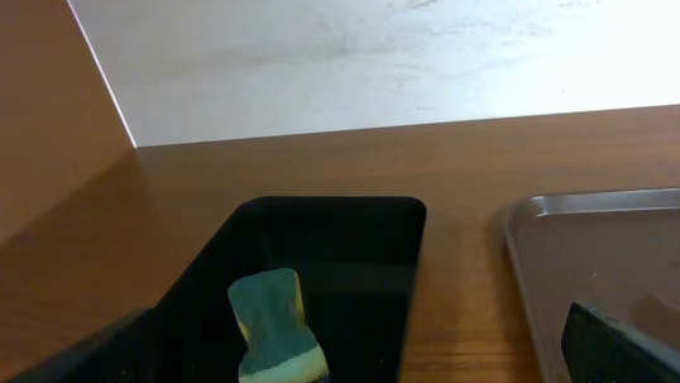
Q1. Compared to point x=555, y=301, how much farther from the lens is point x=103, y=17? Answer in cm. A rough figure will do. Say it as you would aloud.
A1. Thirty-four centimetres

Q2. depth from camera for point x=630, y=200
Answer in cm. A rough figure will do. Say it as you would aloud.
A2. Thirty-six centimetres

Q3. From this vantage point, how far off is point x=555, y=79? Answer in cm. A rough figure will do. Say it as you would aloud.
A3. Fifty-four centimetres

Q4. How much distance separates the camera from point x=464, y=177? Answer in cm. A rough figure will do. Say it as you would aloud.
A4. Forty-six centimetres

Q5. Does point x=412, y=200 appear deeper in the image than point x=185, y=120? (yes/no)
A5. No

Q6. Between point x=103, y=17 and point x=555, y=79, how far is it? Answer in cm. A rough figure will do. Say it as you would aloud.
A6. Sixty-seven centimetres

